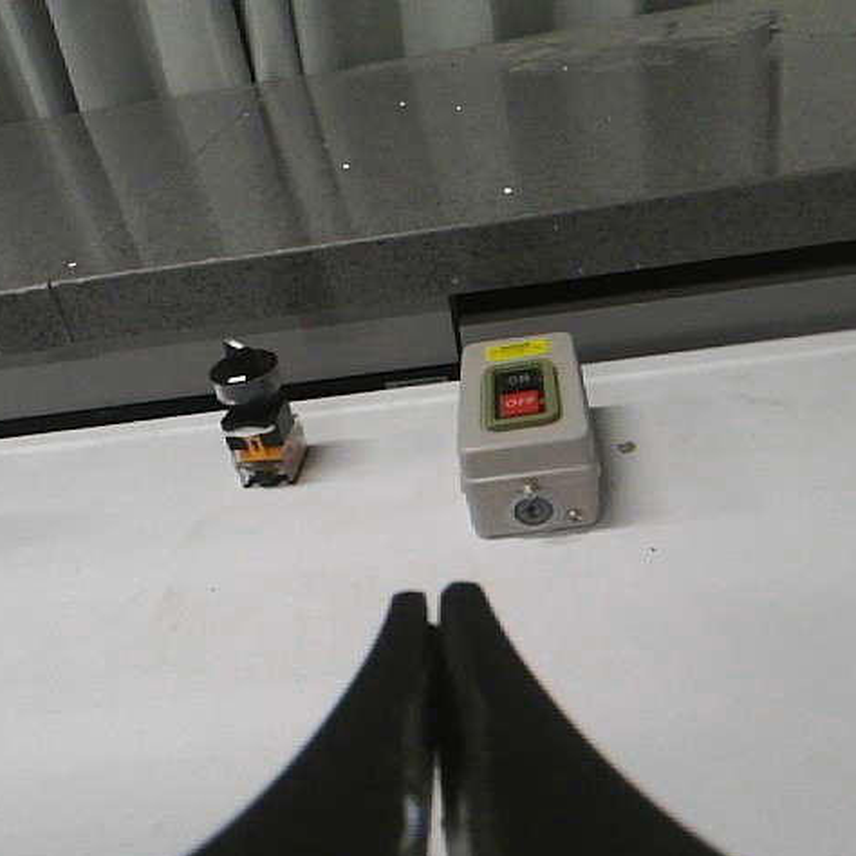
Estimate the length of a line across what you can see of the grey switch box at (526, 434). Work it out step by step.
Actual size ≈ 5.6 cm
Endpoints: (459, 444), (591, 426)
Size in pixels = √((591 - 459)² + (444 - 426)²) = 133 px
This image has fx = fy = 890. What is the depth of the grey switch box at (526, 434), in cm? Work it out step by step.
Distance from the camera = focal length · actual size / size in pixels = 890 · 5.6 / 133 = 37.5 cm
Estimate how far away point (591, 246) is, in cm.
47.1
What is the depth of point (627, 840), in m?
0.062
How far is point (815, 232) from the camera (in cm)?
45.8
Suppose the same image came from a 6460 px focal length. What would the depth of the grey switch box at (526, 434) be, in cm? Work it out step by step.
Distance from the camera = focal length · actual size / size in pixels = 6460 · 5.6 / 133 = 272.0 cm
